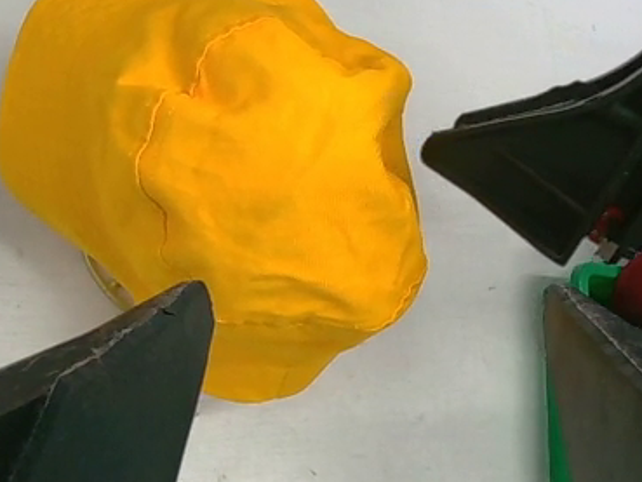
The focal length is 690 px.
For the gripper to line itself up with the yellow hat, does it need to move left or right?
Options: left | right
left
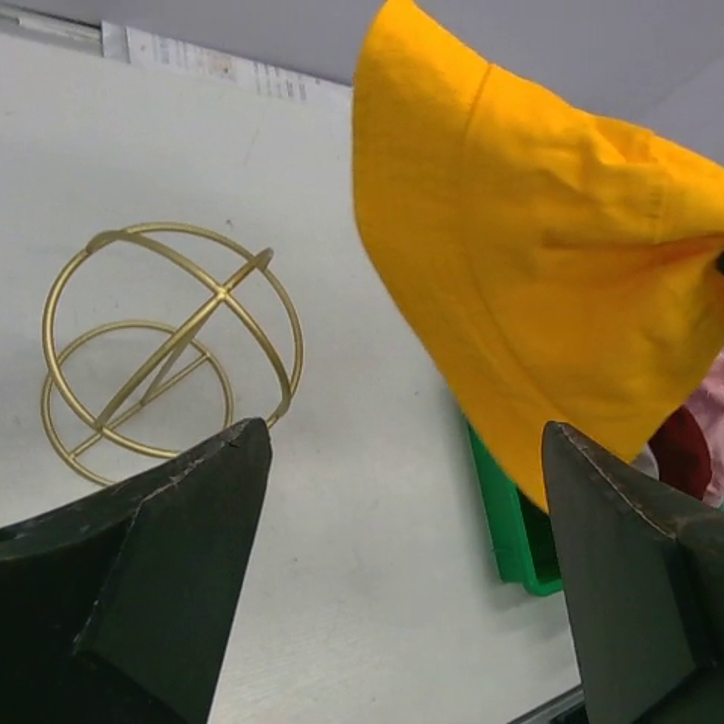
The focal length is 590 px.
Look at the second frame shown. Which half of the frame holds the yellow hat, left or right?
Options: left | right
right
